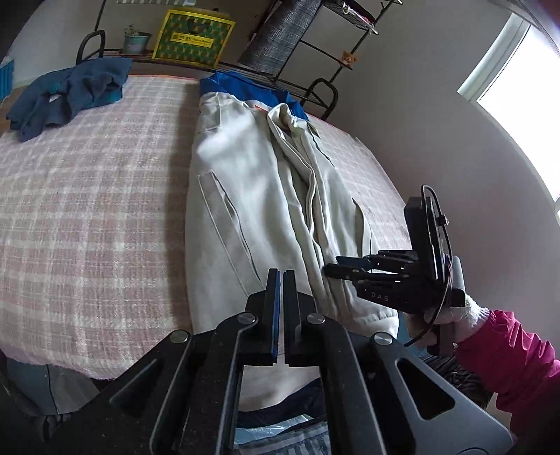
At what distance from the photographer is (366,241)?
1.172 feet

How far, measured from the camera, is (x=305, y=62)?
1292 millimetres

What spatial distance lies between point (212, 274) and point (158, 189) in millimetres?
147

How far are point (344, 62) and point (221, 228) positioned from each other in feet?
4.789

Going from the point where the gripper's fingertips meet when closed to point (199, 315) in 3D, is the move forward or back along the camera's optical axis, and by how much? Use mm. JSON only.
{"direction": "forward", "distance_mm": 46}

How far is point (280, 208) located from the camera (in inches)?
11.25

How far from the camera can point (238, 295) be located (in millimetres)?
199

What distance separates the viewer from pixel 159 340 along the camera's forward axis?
0.520 feet

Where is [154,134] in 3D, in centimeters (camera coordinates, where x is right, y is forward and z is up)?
(-21.9, 30.2, 15.6)

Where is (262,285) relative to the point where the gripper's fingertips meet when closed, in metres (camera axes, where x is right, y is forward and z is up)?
(-0.019, 0.085, -0.029)

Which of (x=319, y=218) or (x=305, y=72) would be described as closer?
(x=319, y=218)

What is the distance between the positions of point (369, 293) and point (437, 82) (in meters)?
1.484

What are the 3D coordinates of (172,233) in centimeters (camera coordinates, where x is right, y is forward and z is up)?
(-12.6, 22.9, -1.1)

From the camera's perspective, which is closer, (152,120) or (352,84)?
(152,120)

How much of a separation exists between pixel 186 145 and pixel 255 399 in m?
0.362

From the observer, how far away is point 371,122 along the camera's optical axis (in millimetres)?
1353

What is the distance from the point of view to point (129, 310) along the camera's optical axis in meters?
0.159

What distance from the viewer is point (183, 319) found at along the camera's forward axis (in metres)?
0.182

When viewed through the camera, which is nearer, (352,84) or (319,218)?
(319,218)

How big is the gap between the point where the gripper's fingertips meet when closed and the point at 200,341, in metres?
0.070

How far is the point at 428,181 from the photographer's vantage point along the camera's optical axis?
1050 mm

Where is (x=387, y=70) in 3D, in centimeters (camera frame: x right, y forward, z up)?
(78.3, 112.8, 112.7)

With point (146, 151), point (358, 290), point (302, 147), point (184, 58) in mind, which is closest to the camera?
point (358, 290)

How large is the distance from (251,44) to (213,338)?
1.149 m

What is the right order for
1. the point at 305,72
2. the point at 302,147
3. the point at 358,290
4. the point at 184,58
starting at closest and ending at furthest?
the point at 358,290 < the point at 302,147 < the point at 184,58 < the point at 305,72

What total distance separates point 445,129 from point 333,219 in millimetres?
1194

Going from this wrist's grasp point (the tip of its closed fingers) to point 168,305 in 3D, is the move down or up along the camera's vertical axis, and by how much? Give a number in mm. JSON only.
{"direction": "down", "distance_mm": 47}
